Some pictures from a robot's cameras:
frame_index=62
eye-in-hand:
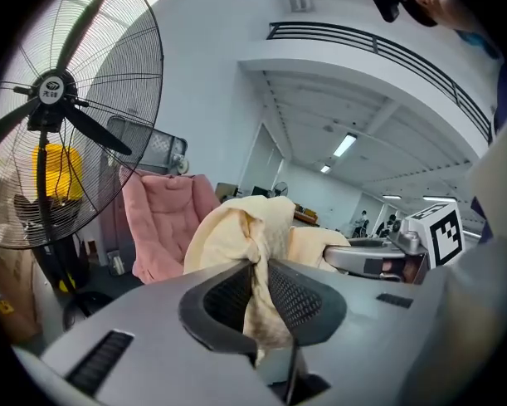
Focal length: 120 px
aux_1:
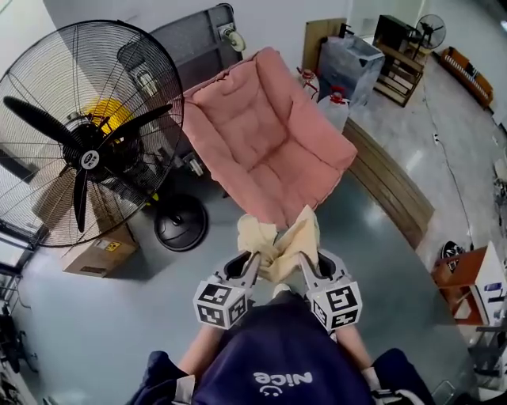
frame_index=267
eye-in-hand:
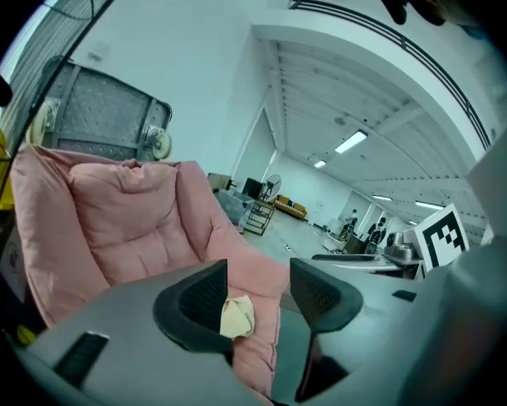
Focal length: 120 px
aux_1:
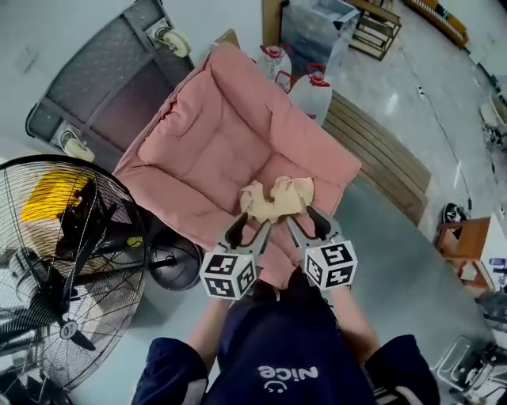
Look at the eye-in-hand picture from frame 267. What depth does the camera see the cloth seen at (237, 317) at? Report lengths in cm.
approximately 38 cm
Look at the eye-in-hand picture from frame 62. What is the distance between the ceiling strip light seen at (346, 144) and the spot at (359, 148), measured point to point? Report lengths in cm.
approximately 88 cm
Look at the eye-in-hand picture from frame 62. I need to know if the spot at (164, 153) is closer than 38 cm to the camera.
no
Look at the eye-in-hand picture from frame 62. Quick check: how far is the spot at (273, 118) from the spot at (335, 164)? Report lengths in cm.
approximately 332 cm
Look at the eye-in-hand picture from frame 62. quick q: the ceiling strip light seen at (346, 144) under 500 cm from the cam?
yes
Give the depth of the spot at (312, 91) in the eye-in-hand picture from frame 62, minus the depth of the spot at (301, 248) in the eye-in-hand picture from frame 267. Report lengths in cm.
-162 cm
